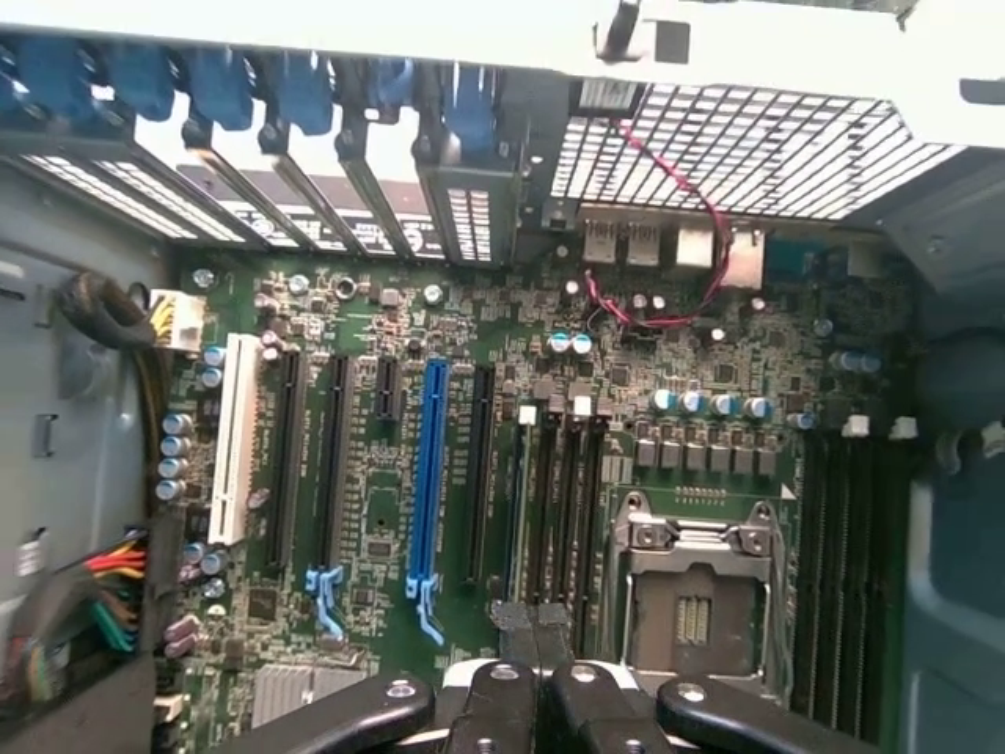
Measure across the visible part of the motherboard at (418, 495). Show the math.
Physical span ≈ 27.0 cm
Edges: (178, 502), (804, 486)
Span in the image = √((804 - 178)² + (502 - 486)²) = 626 px
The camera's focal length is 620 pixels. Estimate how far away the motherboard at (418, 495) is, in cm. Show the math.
Depth = focal length · physical span / span in the image = 620 · 27.0 / 626 = 26.7 cm
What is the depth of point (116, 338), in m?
0.21
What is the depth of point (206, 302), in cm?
26.9
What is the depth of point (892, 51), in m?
0.12
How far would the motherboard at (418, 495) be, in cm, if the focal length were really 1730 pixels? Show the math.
Depth = focal length · physical span / span in the image = 1730 · 27.0 / 626 = 74.6 cm
